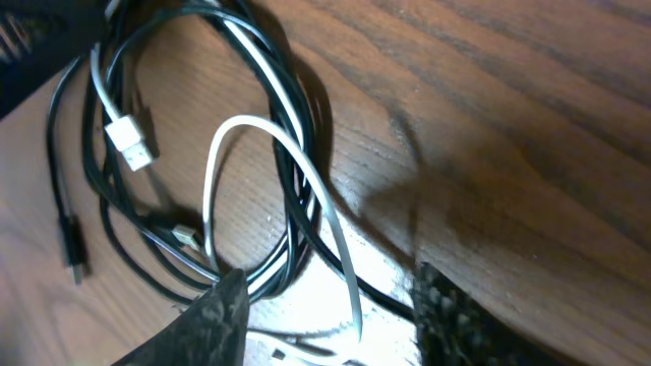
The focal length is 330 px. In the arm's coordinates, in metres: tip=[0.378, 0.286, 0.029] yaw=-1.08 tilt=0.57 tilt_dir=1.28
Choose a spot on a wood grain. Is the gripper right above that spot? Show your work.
Wood grain: at (489, 108)
Going straight down, the gripper lands at: (357, 272)
Offset right in the picture: about 0.044 m
Offset up in the picture: about 0.058 m
Picture right, in the arm's axes = (cos(yaw), sin(yaw)) = (cos(-1.08), sin(-1.08)) = (0.471, -0.882)
Picture up, in the arm's axes = (-sin(yaw), cos(yaw)) = (0.882, 0.471)
Move = offset right * picture right + offset up * picture up = 0.044 * (0.471, -0.882) + 0.058 * (0.882, 0.471) = (0.072, -0.011) m
Goal = tip + move = (0.378, 0.286) + (0.072, -0.011) = (0.450, 0.275) m
Length of the move = sqrt(0.072^2 + (-0.011)^2) = 0.073 m
Lined up (within 0.02 m)? 0.073 >= 0.02, so no
